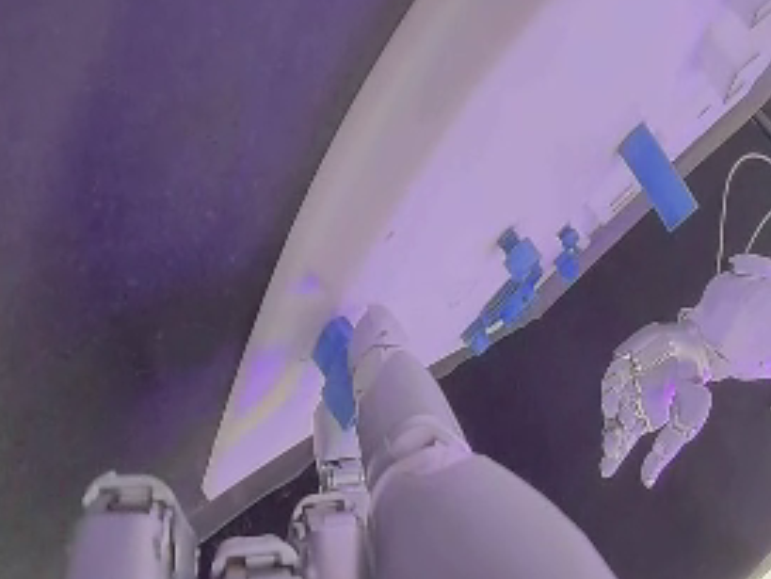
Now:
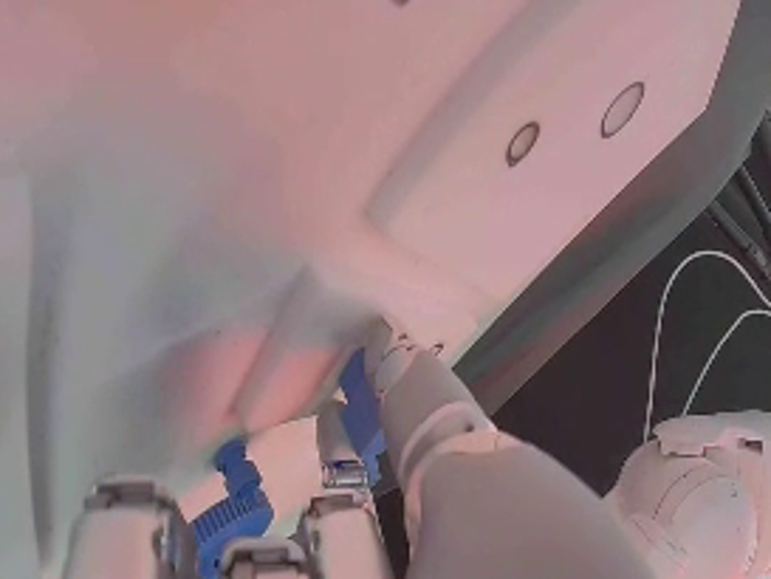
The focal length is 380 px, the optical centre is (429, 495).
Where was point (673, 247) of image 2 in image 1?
[725, 148]
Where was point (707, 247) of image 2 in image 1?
[753, 150]
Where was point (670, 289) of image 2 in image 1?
[722, 179]
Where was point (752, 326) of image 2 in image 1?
out of view
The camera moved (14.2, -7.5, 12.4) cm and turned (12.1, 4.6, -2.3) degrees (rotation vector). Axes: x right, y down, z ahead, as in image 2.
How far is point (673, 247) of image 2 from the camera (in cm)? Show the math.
Match in image 1: (725, 148)
Lens distortion: too large to triangulate
Depth ≈ 50.1 cm
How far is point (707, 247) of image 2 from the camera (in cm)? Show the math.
Match in image 1: (753, 150)
Lens distortion: too large to triangulate
Depth ≈ 48.3 cm
